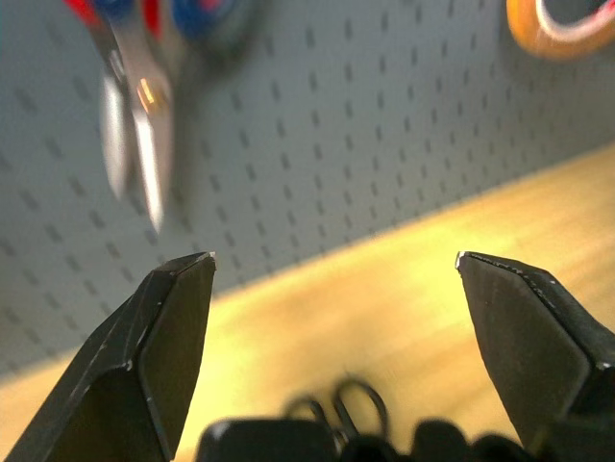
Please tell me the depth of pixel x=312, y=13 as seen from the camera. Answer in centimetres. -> 20.5
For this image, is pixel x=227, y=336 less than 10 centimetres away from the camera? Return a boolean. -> false
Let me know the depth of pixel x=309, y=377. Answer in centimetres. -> 25.1
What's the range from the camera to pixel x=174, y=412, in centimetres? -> 7.4
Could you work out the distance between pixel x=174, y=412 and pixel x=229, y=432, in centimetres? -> 3.1
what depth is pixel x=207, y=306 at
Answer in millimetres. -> 100
